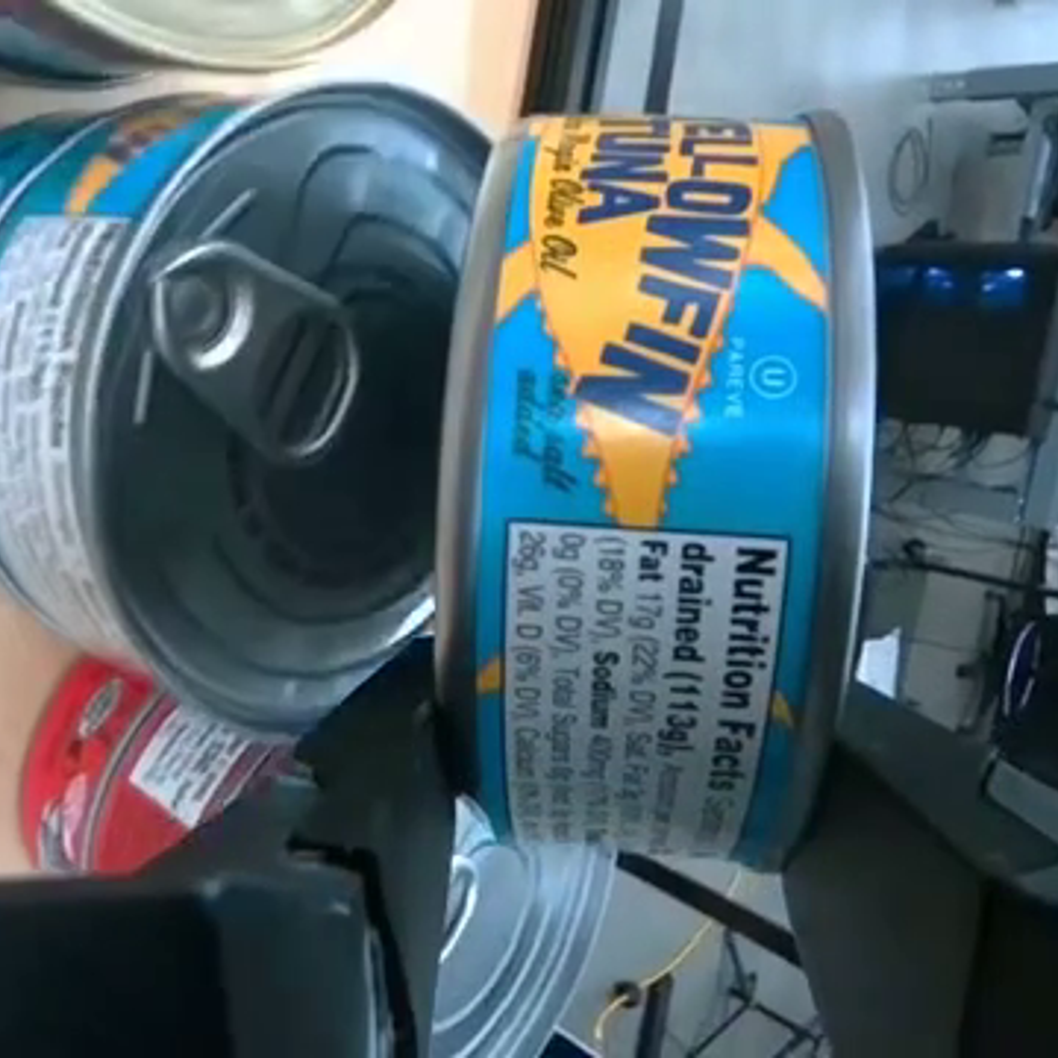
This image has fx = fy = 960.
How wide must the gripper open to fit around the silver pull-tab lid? 1.9cm
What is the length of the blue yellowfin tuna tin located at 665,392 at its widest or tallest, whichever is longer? 7.0cm
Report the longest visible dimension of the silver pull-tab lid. 2.8cm
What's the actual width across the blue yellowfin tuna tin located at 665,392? 3.4cm
